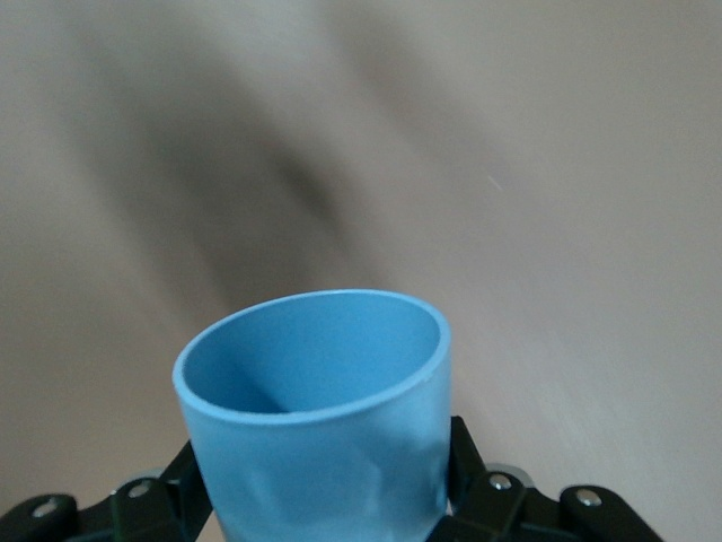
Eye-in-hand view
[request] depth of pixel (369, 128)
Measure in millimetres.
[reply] 307 millimetres
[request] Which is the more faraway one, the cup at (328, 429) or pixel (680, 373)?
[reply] pixel (680, 373)
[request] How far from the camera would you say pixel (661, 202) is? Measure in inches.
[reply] 11.1 inches
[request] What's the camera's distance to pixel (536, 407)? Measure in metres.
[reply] 0.295 metres
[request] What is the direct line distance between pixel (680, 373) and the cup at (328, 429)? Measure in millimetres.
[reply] 286 millimetres
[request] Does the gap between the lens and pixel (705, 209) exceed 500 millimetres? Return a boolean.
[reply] false
